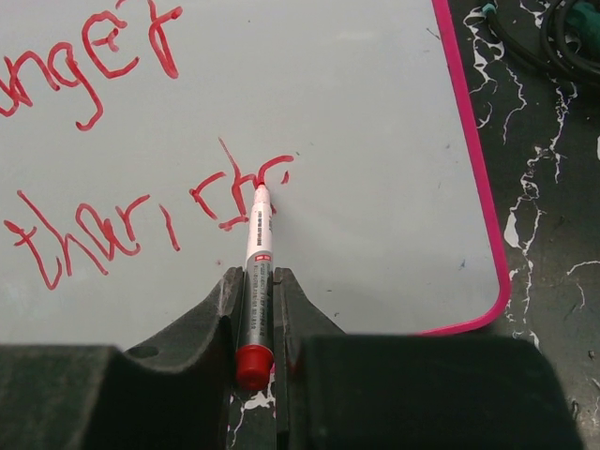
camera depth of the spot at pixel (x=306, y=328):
8.7 cm
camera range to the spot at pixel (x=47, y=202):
24.1 cm
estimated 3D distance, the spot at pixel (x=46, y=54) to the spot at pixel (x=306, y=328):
21.4 cm
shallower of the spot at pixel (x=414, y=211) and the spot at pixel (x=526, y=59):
the spot at pixel (x=414, y=211)
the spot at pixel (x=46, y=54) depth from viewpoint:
20.8 cm
